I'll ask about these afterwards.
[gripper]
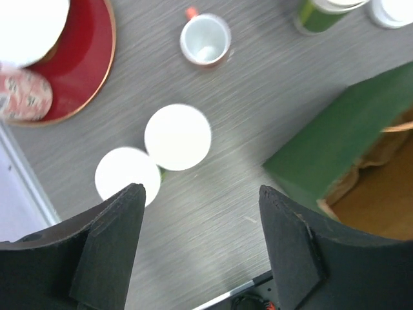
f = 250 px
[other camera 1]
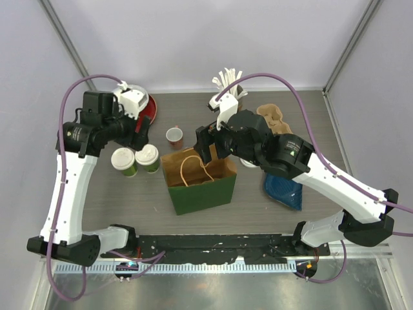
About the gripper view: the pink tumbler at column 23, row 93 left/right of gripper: Left.
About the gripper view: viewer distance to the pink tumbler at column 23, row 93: 384 millimetres.
